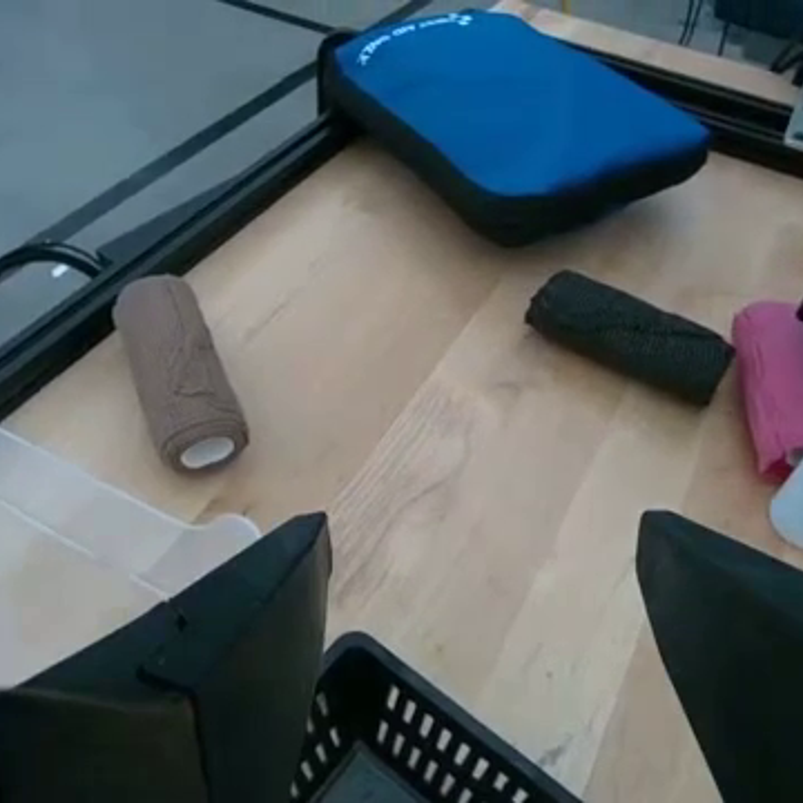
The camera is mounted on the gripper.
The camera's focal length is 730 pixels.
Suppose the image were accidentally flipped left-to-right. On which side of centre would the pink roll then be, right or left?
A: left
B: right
A
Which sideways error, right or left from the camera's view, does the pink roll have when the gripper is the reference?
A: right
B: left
A
